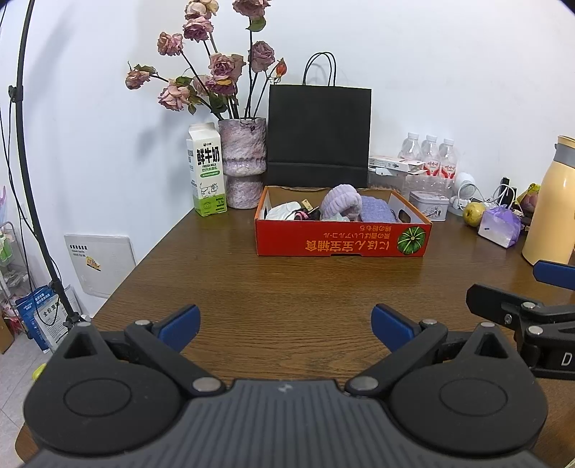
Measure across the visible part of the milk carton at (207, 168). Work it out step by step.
Actual span ≈ 7.9 cm
Edges: (190, 171), (222, 167)
Span in pixels = √((222 - 190)² + (171 - 167)²) = 32 px
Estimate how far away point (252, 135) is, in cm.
61.8
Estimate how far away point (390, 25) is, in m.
0.545
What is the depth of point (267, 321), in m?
0.333
